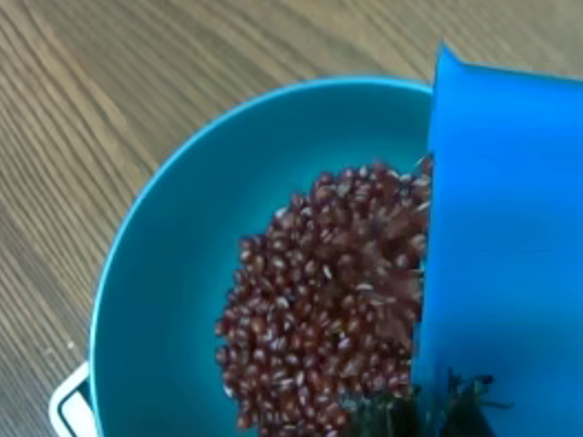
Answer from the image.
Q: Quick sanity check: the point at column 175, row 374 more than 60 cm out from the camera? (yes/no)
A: No.
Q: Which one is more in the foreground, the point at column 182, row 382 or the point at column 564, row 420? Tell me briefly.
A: The point at column 564, row 420 is closer.
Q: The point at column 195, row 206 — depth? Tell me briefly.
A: Its depth is about 26.7 cm.
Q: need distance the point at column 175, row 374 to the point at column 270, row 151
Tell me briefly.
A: Around 8.8 cm, point to point.
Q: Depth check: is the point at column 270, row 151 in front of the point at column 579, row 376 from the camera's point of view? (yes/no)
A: No.
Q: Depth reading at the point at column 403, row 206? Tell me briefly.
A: Looks like 27.4 cm.
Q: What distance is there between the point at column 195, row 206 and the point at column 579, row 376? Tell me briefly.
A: Looks like 18.3 cm.
